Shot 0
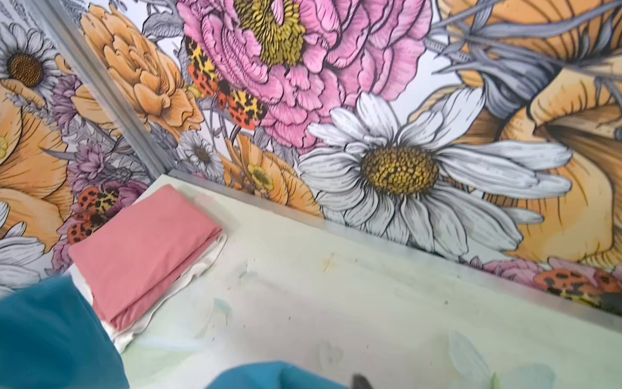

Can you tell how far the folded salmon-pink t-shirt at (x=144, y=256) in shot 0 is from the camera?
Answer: ~51.6 cm.
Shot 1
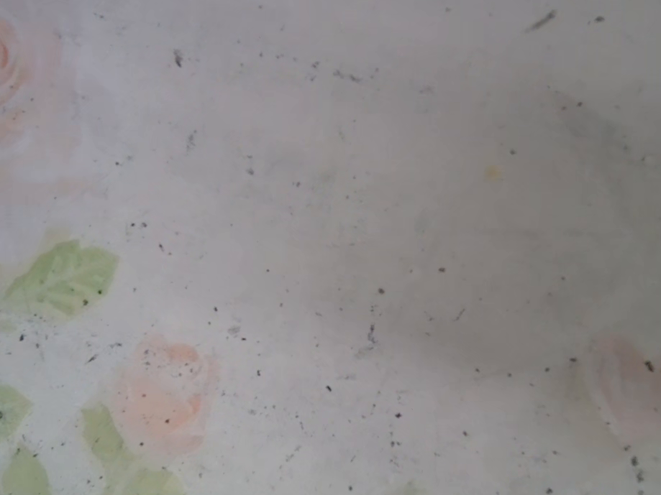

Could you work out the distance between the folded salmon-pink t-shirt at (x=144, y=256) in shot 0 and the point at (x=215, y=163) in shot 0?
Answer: ~24.0 cm.
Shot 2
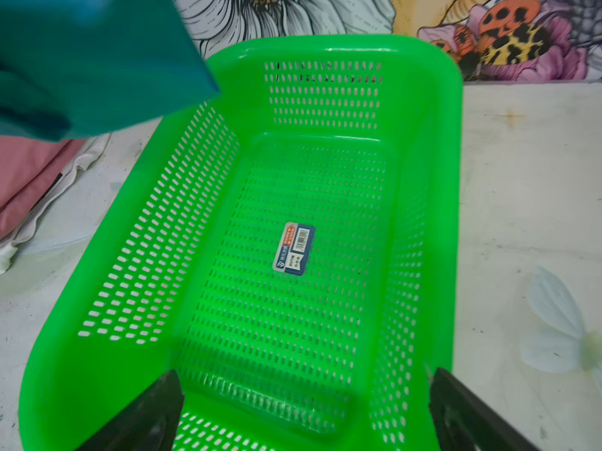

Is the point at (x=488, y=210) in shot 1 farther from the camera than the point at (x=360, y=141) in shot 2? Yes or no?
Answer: No.
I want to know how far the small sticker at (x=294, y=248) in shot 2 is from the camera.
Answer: ~27.8 cm.
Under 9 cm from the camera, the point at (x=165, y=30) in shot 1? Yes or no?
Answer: No.
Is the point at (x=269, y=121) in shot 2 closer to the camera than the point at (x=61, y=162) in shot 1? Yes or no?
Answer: No.
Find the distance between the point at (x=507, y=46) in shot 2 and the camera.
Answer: ~31.8 cm.
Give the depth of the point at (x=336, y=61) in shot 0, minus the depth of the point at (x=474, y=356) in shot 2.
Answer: 14.6 cm.
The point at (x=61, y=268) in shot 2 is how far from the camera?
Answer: ~33.1 cm.
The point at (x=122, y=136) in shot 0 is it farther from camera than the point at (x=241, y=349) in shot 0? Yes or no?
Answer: Yes.
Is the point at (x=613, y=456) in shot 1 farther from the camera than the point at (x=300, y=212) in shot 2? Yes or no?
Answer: No.
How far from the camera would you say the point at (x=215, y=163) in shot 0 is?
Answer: ~67.0 cm.
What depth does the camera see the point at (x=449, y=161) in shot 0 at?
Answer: ~35.8 cm.
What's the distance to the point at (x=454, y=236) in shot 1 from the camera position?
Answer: ~18.1 cm.
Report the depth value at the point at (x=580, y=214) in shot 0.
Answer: ~32.0 cm.
